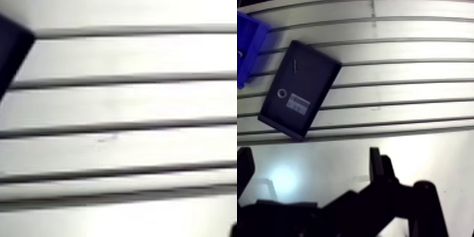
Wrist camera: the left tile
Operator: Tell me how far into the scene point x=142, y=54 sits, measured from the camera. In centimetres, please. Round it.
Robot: 57
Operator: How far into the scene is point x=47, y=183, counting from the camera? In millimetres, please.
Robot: 591
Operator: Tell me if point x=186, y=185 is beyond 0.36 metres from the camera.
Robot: Yes
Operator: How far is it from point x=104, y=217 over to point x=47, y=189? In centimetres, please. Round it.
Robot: 7
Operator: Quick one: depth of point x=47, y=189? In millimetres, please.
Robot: 592
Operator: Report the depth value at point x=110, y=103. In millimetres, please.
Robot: 580
